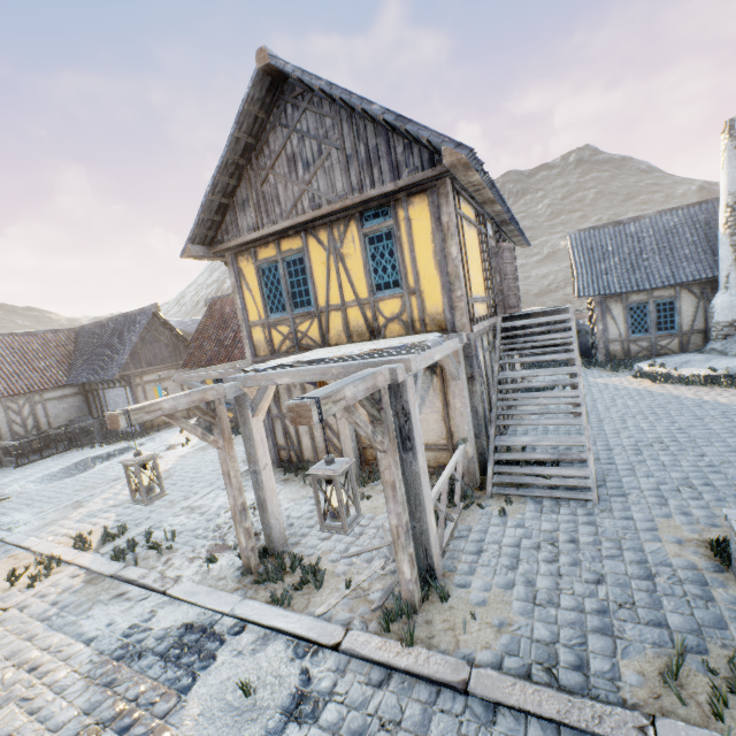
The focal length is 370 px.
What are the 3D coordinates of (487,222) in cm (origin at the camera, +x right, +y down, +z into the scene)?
(327, -400, 1011)

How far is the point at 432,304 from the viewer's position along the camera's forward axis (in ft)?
24.2

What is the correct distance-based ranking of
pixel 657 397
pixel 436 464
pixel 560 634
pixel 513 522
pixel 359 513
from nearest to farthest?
1. pixel 359 513
2. pixel 560 634
3. pixel 513 522
4. pixel 436 464
5. pixel 657 397

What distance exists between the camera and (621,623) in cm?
385

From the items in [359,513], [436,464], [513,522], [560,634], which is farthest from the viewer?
[436,464]

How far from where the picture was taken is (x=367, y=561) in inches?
218

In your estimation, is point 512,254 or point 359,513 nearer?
point 359,513

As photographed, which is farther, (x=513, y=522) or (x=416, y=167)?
(x=416, y=167)

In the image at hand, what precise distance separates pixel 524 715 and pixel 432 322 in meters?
5.79

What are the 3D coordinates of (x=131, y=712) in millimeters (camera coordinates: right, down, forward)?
(-2435, 3548, 3791)

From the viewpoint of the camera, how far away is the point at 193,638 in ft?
15.2

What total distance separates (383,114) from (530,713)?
312 inches

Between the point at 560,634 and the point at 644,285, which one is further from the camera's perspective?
the point at 644,285

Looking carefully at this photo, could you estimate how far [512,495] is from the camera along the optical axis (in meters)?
6.66

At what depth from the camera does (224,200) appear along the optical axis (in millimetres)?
8719

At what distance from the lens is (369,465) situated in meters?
8.81

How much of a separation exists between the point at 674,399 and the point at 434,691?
10.7 metres

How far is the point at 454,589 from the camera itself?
15.5 feet

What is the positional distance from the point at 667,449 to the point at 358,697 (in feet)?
24.6

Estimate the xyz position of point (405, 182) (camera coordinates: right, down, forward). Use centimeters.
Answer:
(70, -346, 686)

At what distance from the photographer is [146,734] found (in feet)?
11.6

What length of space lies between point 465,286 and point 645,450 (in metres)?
5.04

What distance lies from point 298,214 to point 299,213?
0.12ft
